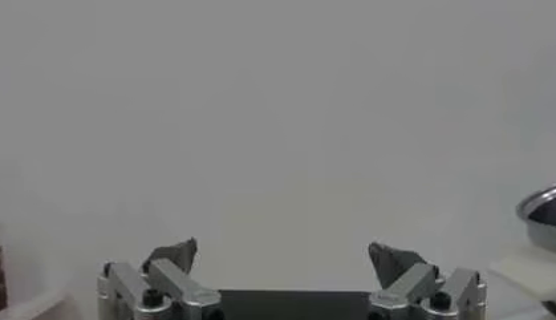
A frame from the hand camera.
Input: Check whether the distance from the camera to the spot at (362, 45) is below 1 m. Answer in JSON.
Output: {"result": true}
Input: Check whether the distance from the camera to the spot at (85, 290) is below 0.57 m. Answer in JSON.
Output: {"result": false}
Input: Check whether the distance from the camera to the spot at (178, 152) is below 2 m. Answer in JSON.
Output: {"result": true}
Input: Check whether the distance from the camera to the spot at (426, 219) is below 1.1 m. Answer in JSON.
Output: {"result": true}
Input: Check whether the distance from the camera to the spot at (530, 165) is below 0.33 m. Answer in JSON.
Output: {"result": false}
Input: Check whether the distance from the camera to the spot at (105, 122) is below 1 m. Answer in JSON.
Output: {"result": true}
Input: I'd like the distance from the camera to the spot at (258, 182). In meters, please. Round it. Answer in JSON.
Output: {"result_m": 0.69}
